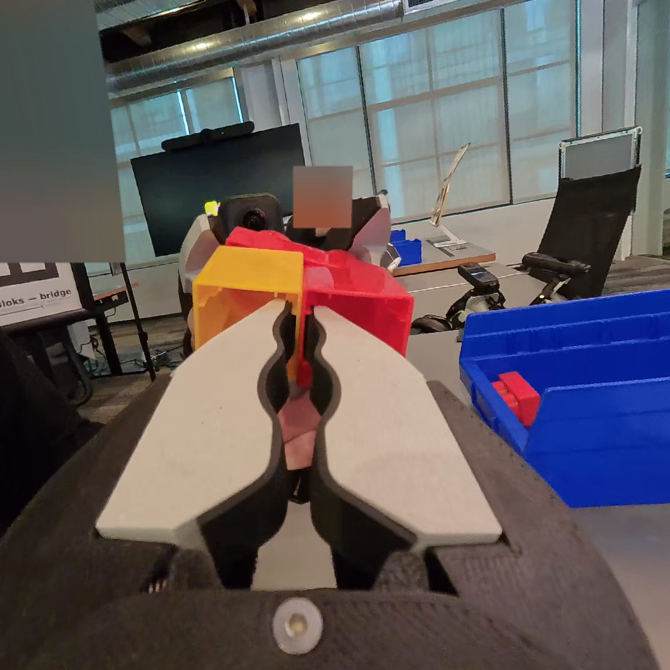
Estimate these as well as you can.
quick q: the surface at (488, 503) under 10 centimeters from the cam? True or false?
true
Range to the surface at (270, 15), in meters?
4.31 meters
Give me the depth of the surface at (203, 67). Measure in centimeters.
418 centimeters
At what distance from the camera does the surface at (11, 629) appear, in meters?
0.05 meters
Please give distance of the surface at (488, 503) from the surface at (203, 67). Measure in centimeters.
516 centimeters
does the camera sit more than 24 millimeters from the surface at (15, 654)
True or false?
true
